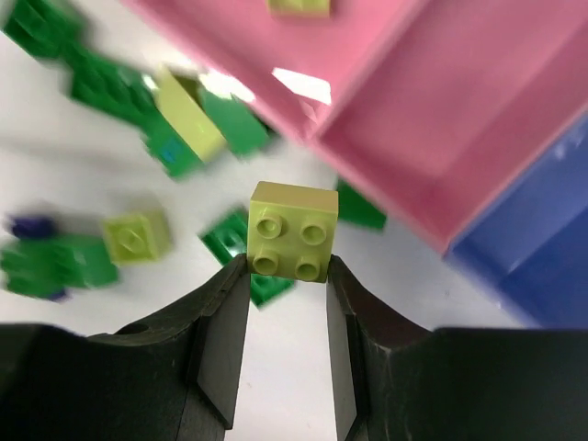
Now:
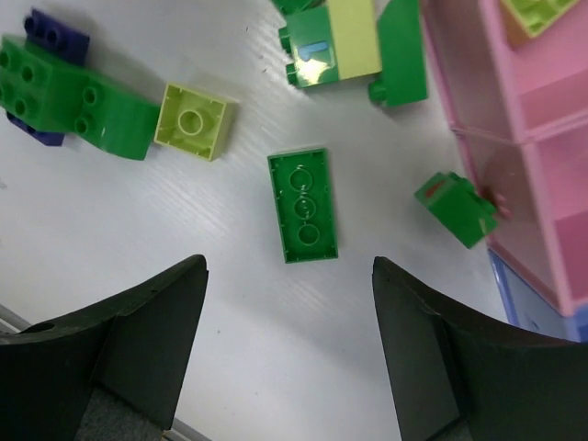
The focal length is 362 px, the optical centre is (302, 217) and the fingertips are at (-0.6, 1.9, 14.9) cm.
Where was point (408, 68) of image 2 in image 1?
[243, 122]
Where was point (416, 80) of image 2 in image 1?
[252, 126]
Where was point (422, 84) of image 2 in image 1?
[256, 127]
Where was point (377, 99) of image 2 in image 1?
[236, 155]
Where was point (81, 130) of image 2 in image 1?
[64, 281]
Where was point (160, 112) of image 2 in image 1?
[106, 244]
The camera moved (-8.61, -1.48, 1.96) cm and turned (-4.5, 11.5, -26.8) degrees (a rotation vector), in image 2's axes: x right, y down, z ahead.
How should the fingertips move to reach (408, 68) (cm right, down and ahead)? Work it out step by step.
Match in image 1: (243, 122)
Lens distortion: small
With the camera's turn undone = (243, 122) rotated by (4.5, -11.5, 26.8) degrees = (226, 52)
Shift in x = 226 - 408 = -182 px
Pixels from centre = 226 - 302 = -76 px
Depth = (focal length * move right - pixels from centre * move ahead) / shift = (362 * (-8.61) - (-76) * 1.96) / (-182) = (-3116.82 - (-148.96)) / (-182) = -2967.86 / (-182) = 16.3 cm
Right of the camera = (x - centre x) * depth / focal length = (408 - 302) * 16.3 / 362 = 4.8 cm
Down from the camera = (y - centre y) * depth / focal length = (68 - 217) * 16.3 / 362 = -6.7 cm
Offset = (right, down, depth) - fingertips = (4.8, -6.7, 16.3) - (-0.6, 1.9, 14.9) = (5.4, -8.6, 1.4) cm
Would closing now pinch that exact spot? no
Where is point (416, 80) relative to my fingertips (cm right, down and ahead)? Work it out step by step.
Match in image 1: (252, 126)
Lens distortion: small
With the camera's turn undone = (252, 126) rotated by (4.5, -11.5, 26.8) degrees = (233, 61)
Shift in x = 233 - 416 = -183 px
Pixels from centre = 233 - 302 = -69 px
Depth = (focal length * move right - pixels from centre * move ahead) / shift = (362 * (-8.61) - (-69) * 1.96) / (-183) = (-3116.82 - (-135.24)) / (-183) = -2981.58 / (-183) = 16.3 cm
Right of the camera = (x - centre x) * depth / focal length = (416 - 302) * 16.3 / 362 = 5.1 cm
Down from the camera = (y - centre y) * depth / focal length = (80 - 217) * 16.3 / 362 = -6.2 cm
Offset = (right, down, depth) - fingertips = (5.1, -6.2, 16.3) - (-0.6, 1.9, 14.9) = (5.7, -8.1, 1.4) cm
Would closing now pinch that exact spot? no
